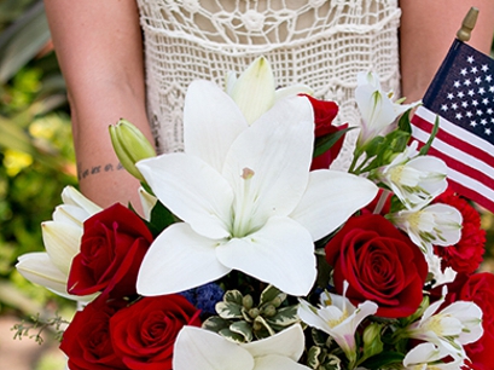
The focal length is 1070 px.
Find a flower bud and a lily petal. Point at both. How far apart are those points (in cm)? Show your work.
Flower bud: pixel (131, 146), depth: about 65.9 cm
Lily petal: pixel (272, 161), depth: about 63.3 cm
Offset in the image plane: about 8.8 cm
Depth offset = 65.9 - 63.3 = 2.6 cm
Total distance = sqrt(offset in the image plane^2 + depth offset^2) = sqrt(8.8^2 + 2.6^2) = 9.2 cm
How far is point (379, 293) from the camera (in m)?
0.61
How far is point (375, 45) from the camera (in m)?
0.89
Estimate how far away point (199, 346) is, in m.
0.60
